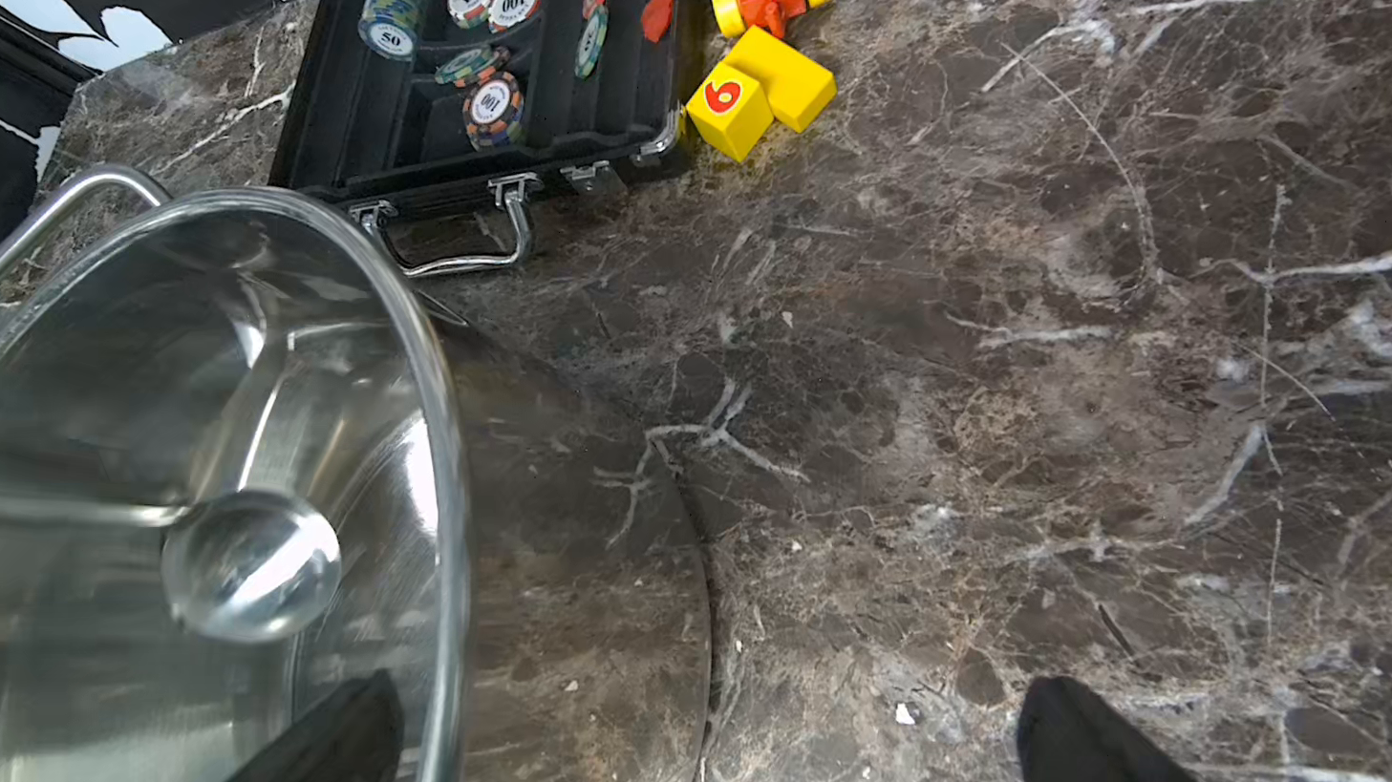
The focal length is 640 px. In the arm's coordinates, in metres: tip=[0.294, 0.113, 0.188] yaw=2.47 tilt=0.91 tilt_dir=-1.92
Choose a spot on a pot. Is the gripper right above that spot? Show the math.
Pot: pixel (18, 720)
Where the gripper would land: (877, 647)
Error right in the image ≈ -0.297 m
Error up in the image ≈ -0.025 m
Image right, in the arm's axes = (cos(yaw), sin(yaw)) = (cos(2.47), sin(2.47)) = (-0.783, 0.622)
Image up, in the arm's axes = (-sin(yaw), cos(yaw)) = (-0.622, -0.783)
Move = error right · image right + error up · image up = -0.297 · (-0.783, 0.622) + (-0.025) · (-0.622, -0.783) = (0.248, -0.165) m
New position = tip + move = (0.294, 0.113) + (0.248, -0.165) = (0.542, -0.052) m
Distance to move = √(0.248² + (-0.165)²) = 0.298 m
Lined up (within 0.02 m)? 0.298 ≥ 0.02, so no
